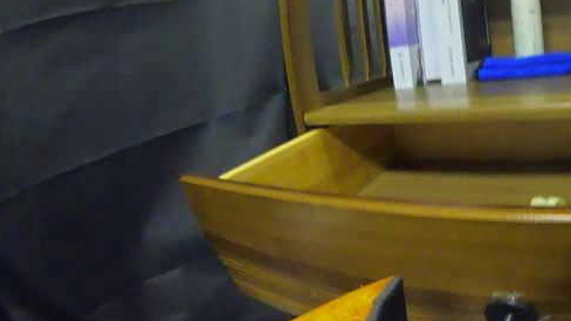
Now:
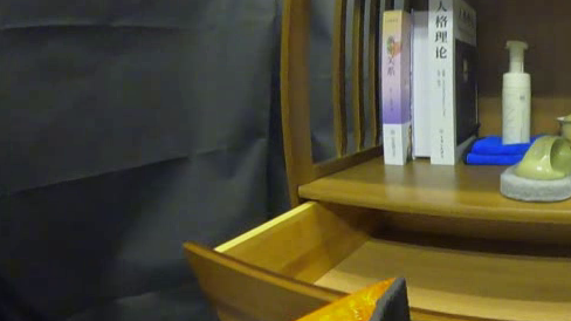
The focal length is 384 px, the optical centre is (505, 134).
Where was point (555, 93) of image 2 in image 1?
[566, 12]
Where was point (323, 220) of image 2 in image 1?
[331, 148]
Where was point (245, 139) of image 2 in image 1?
[261, 98]
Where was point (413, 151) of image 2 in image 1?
[424, 74]
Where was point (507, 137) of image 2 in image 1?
[520, 52]
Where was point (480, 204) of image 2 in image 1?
[494, 108]
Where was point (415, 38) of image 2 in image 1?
out of view
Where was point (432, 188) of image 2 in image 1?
[444, 99]
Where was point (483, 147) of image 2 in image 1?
[495, 62]
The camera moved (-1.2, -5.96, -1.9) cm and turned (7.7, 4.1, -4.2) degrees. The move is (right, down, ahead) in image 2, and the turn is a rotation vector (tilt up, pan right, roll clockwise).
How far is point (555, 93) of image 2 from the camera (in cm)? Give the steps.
Same point in image 1: (566, 12)
Lens distortion: too large to triangulate
Estimated depth ≈ 65.9 cm
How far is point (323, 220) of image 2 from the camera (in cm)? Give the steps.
Same point in image 1: (331, 148)
Lens distortion: too large to triangulate
Estimated depth ≈ 39.3 cm
